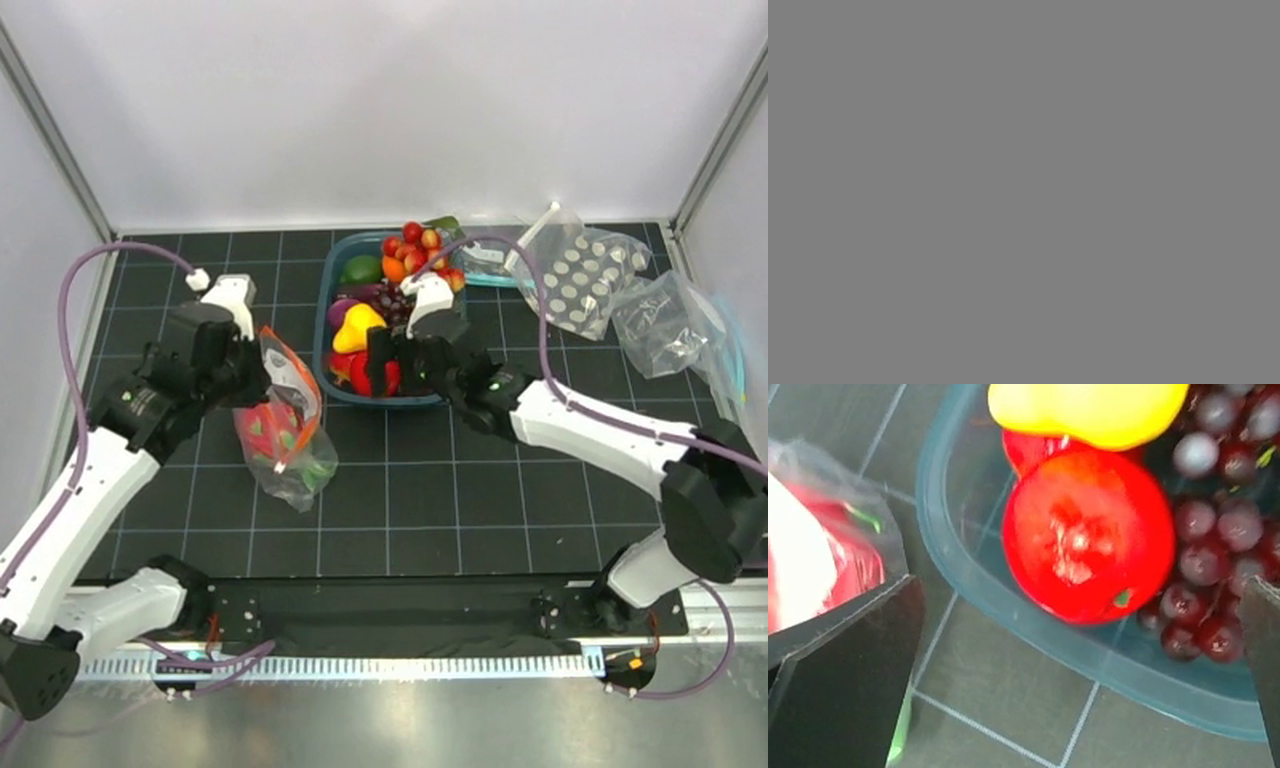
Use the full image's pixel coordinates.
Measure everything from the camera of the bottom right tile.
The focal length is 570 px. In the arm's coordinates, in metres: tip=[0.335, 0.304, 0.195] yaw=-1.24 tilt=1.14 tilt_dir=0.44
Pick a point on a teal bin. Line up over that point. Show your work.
Teal bin: at (951, 528)
Going straight down, the gripper lands at: (1150, 632)
Offset right in the image ≈ -0.093 m
Offset up in the image ≈ 0.049 m
Image right, in the arm's axes = (cos(yaw), sin(yaw)) = (cos(-1.24), sin(-1.24)) = (0.325, -0.946)
Image up, in the arm's axes = (-sin(yaw), cos(yaw)) = (0.946, 0.325)
Move = offset right * image right + offset up * image up = -0.093 * (0.325, -0.946) + 0.049 * (0.946, 0.325) = (0.016, 0.104) m
New position = tip + move = (0.335, 0.304) + (0.016, 0.104) = (0.351, 0.408) m
Distance to move = sqrt(0.016^2 + 0.104^2) = 0.105 m
Already lined up (within 0.02 m)? 0.105 >= 0.02, so no
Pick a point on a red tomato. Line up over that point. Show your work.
Red tomato: at (1088, 534)
Going straight down, the gripper lands at: (1150, 632)
Offset right in the image ≈ -0.016 m
Offset up in the image ≈ 0.035 m
Image right, in the arm's axes = (cos(yaw), sin(yaw)) = (cos(-1.24), sin(-1.24)) = (0.325, -0.946)
Image up, in the arm's axes = (-sin(yaw), cos(yaw)) = (0.946, 0.325)
Move = offset right * image right + offset up * image up = -0.016 * (0.325, -0.946) + 0.035 * (0.946, 0.325) = (0.028, 0.027) m
New position = tip + move = (0.335, 0.304) + (0.028, 0.027) = (0.363, 0.331) m
Distance to move = sqrt(0.028^2 + 0.027^2) = 0.039 m
Already lined up (within 0.02 m)? 0.039 >= 0.02, so no
